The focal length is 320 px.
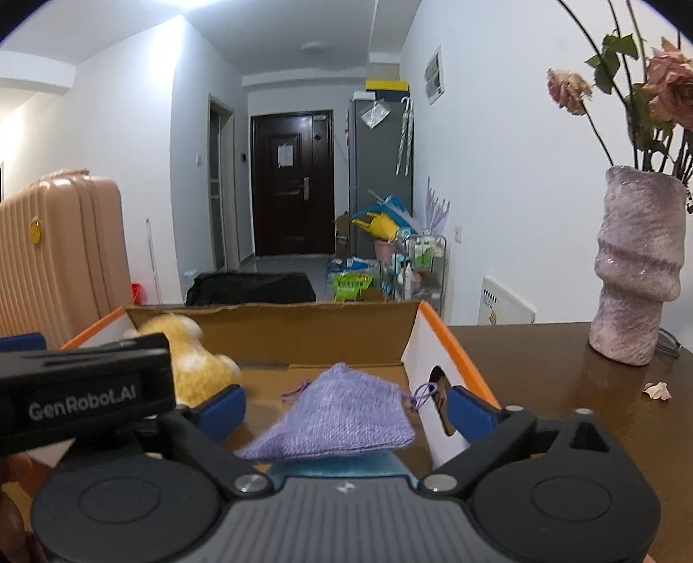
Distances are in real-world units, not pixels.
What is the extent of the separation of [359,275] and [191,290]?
1.654m

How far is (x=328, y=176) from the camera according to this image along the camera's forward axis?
4183 millimetres

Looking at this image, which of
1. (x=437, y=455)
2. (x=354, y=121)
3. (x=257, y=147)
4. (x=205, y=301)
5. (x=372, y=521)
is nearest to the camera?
(x=372, y=521)

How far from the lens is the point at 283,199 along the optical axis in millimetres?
4297

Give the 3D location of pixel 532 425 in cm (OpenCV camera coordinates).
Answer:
(5.6, 3.4, 8.2)

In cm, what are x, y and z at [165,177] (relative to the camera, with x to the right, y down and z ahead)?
(-145.1, -107.6, 212.7)

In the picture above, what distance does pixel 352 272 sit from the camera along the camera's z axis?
2.644 m

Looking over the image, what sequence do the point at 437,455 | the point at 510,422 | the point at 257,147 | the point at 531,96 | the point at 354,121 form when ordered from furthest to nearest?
the point at 257,147 > the point at 354,121 > the point at 531,96 > the point at 437,455 > the point at 510,422

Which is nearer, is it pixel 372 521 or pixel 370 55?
pixel 372 521

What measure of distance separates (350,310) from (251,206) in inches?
176.50

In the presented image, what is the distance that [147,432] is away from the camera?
77 millimetres

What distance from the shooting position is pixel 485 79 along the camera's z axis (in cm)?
100.6

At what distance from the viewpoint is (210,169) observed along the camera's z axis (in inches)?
119.31

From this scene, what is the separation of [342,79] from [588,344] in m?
4.580

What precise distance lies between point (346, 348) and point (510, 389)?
0.169 meters

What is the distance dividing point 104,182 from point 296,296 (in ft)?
2.561

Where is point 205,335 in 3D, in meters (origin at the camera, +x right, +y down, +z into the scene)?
(-0.146, 0.025, 0.312)

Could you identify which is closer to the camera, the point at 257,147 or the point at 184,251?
the point at 184,251

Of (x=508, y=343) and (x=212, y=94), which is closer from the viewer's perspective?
(x=508, y=343)

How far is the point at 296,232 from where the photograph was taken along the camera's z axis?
4.471m

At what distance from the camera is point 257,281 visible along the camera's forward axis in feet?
3.651

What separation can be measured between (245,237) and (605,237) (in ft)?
14.466

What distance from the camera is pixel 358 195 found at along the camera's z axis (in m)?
2.685
